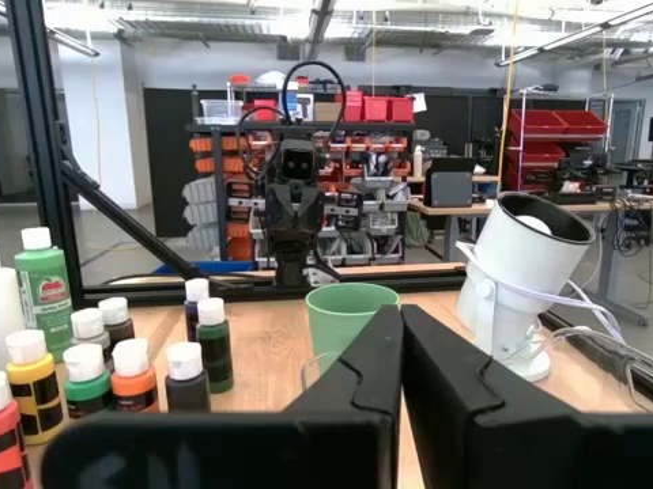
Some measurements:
greater camera distance (the spot at column 208, row 175, the spot at column 441, row 94) - The spot at column 441, row 94
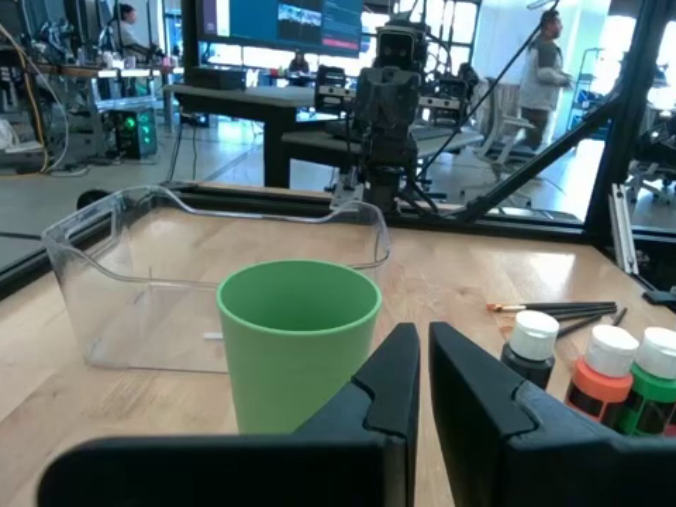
greater camera distance (the spot at column 407, row 186, the spot at column 64, row 135) - The spot at column 64, row 135
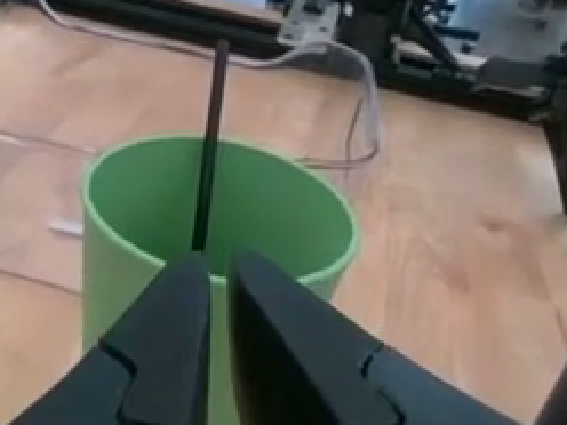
greater camera distance (the spot at column 58, row 254, the spot at column 129, row 380) - The spot at column 58, row 254
